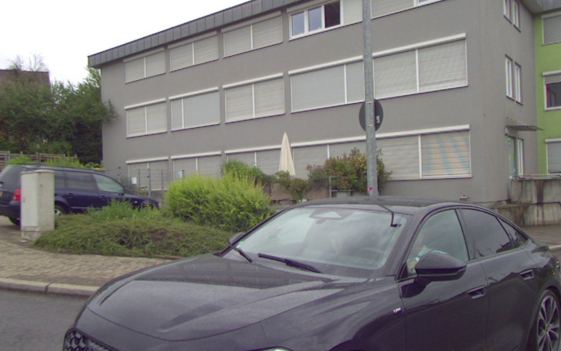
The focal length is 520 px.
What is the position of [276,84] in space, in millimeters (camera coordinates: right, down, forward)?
(-228, -4117, 24475)

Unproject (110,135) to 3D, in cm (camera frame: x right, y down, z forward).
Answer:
(-1074, -245, 3169)

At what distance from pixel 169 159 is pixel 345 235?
24856 millimetres

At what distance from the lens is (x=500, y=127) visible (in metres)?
20.9

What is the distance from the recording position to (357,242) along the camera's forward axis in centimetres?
466

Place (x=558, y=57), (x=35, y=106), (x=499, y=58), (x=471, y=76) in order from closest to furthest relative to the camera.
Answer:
(x=471, y=76) → (x=499, y=58) → (x=558, y=57) → (x=35, y=106)

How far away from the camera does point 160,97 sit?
2899 cm

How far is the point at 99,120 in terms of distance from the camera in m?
32.8

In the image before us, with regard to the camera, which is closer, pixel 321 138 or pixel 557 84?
pixel 321 138

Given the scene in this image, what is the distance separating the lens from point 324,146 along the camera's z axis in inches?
909

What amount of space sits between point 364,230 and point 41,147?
96.0 ft

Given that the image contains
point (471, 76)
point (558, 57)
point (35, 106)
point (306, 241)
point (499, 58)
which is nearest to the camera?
point (306, 241)

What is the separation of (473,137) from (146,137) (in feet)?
58.5

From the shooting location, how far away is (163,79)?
2886cm

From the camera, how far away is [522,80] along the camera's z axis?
24954 millimetres

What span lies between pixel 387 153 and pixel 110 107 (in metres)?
18.2

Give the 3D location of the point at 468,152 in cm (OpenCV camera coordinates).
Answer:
(676, -82, 1971)

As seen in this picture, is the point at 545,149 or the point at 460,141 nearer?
the point at 460,141

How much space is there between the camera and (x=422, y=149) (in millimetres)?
20636

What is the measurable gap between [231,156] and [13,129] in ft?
45.9

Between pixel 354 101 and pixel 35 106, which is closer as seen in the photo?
pixel 354 101

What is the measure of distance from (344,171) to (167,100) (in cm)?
1393

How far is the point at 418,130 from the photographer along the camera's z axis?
67.4 feet
